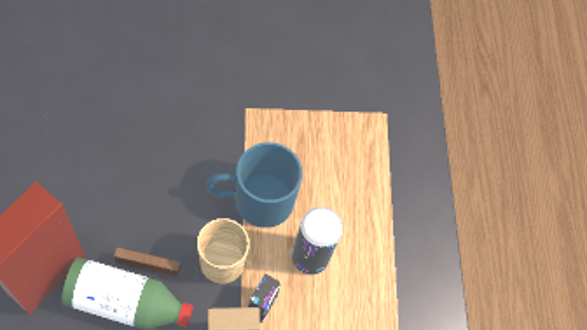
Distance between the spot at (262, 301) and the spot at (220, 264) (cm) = 10.8
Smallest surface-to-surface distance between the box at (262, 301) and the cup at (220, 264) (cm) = 3.3
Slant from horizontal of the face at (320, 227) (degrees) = 0
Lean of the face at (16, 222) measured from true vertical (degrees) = 90
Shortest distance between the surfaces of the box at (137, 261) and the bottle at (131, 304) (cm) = 1.7
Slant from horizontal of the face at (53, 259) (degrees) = 90
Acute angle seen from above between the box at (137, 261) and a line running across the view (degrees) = 11
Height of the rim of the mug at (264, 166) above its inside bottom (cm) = 10.0
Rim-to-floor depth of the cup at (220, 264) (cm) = 7.7
